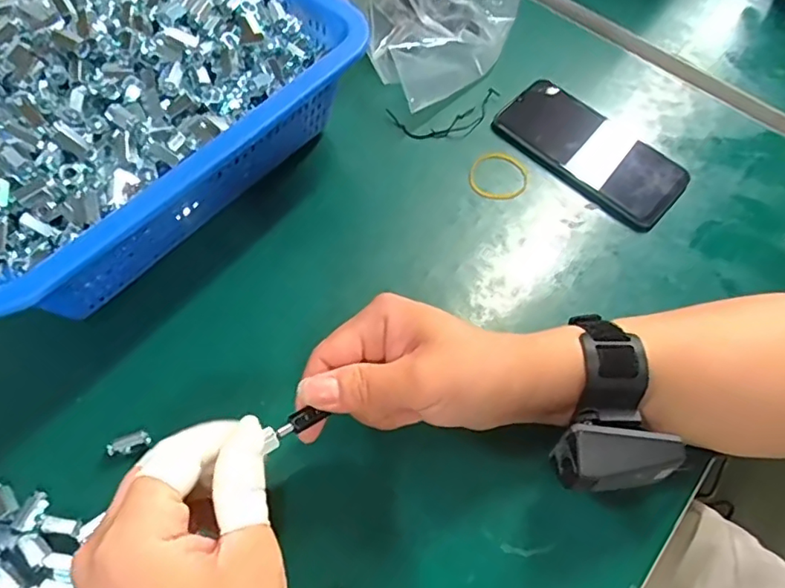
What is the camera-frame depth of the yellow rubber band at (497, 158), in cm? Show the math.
Edge pixels: (468, 177), (528, 177)
Real size parallel to the image plane ≈ 4.9 cm
Size in pixels = 528 − 468 = 60 px
Focal length ≈ 560 px
Depth = focal length × real size ÷ size in pixels = 560 × 4.9 ÷ 60 = 45.7 cm
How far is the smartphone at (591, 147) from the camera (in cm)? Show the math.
Edge pixels: (512, 100), (671, 207)
Real size parallel to the image plane ≈ 15.6 cm
Size in pixels = √((671 − 512)² + (207 − 100)²) = 192 px
Depth = focal length × real size ÷ size in pixels = 560 × 15.6 ÷ 192 = 45.5 cm
